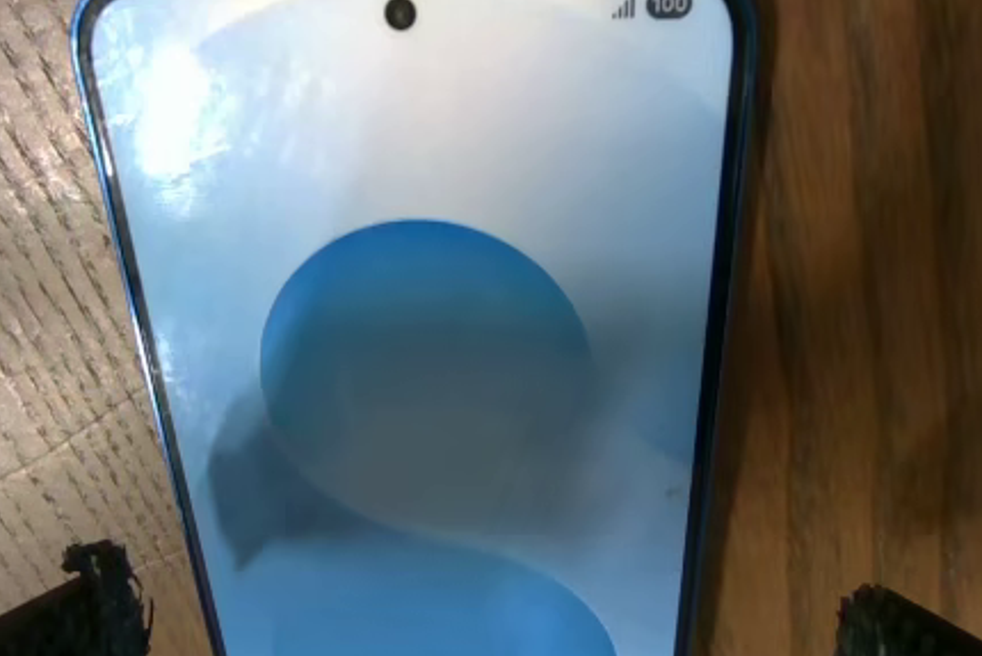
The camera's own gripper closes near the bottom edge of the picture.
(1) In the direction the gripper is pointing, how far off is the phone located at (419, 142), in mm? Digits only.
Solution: 17
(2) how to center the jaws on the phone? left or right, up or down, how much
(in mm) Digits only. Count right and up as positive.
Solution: -7, 57
